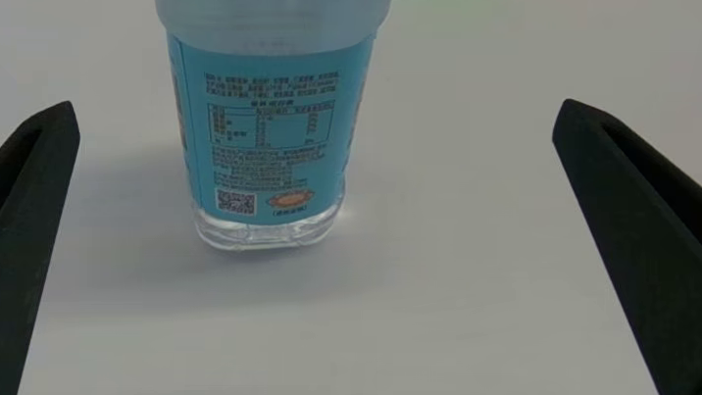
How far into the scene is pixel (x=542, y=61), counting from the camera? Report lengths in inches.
12.1 in
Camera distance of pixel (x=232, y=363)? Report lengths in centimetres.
21.4 cm
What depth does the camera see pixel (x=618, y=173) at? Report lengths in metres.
0.106 m
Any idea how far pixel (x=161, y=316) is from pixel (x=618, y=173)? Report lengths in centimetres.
16.3 cm
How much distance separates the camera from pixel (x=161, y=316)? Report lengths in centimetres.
21.9 cm
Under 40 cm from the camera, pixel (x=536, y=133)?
yep
